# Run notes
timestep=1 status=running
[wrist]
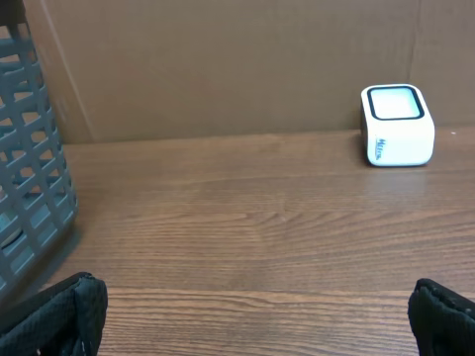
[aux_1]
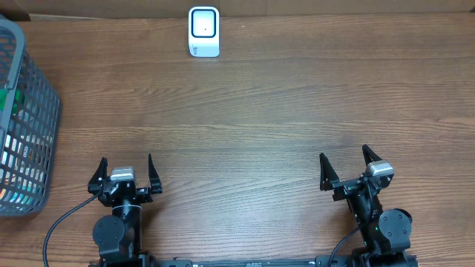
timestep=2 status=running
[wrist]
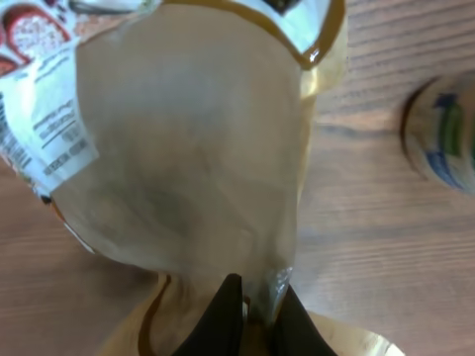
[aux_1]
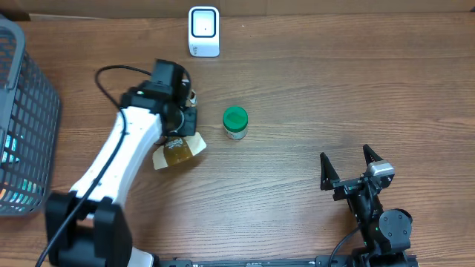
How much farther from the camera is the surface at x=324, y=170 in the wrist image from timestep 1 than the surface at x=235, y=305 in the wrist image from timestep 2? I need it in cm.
40.2

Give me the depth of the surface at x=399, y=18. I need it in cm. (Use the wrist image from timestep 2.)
17.7

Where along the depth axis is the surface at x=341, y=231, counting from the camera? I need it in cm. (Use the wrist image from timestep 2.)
20.2

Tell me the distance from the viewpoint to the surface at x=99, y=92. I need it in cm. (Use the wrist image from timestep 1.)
68.3

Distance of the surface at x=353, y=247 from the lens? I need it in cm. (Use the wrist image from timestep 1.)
33.2

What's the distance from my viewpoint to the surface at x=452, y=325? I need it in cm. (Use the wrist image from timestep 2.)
21.5

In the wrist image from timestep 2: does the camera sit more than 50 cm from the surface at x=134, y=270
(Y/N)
N

